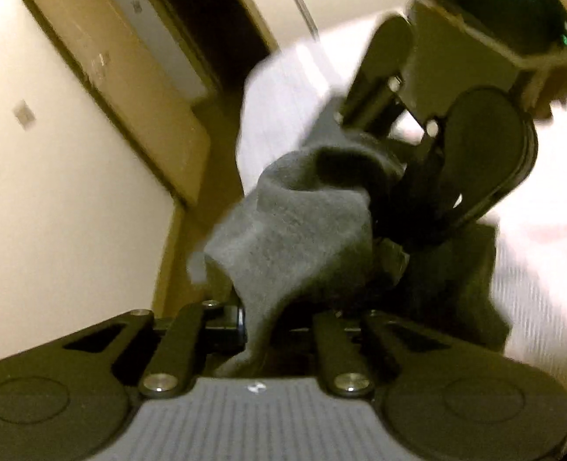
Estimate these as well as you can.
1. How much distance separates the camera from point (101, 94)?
Point (101, 94) sits about 130.0 cm away.
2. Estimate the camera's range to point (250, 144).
That's 73.1 cm.
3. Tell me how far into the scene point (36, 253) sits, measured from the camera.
Looks like 80.2 cm.
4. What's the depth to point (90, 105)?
The camera is 126.7 cm from point (90, 105).
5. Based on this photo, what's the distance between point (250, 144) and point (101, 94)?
Best guess: 108.1 cm.
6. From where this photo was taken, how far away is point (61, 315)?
Estimated at 82.5 cm.
